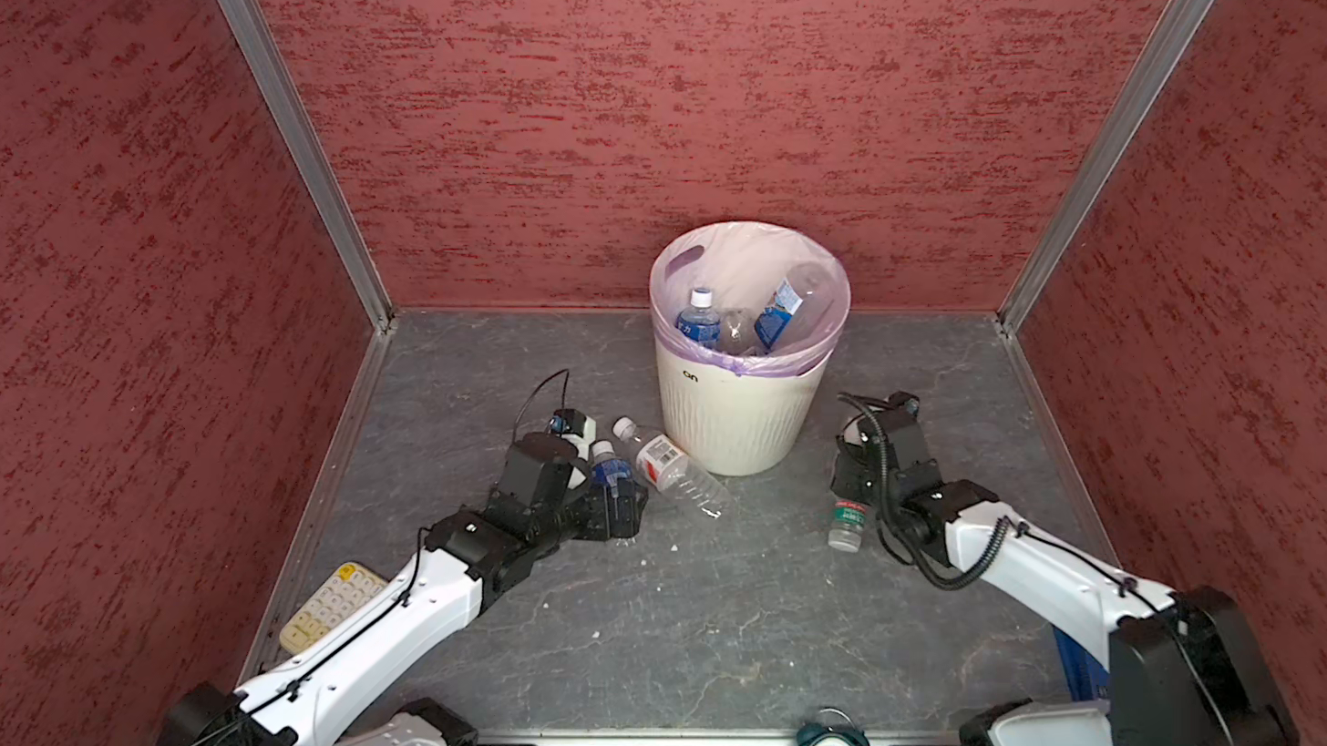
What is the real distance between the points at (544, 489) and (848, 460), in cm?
38.6
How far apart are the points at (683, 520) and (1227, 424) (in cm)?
68.9
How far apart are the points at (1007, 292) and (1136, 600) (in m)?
0.879
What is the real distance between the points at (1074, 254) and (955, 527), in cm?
72.0
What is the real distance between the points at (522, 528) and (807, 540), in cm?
48.4
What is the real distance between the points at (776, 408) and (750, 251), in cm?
23.7
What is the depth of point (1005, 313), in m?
1.252
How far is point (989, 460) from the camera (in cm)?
104.6
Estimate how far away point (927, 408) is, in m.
1.100
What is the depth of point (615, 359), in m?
1.184
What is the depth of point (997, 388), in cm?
114.2
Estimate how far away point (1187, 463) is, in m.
0.852
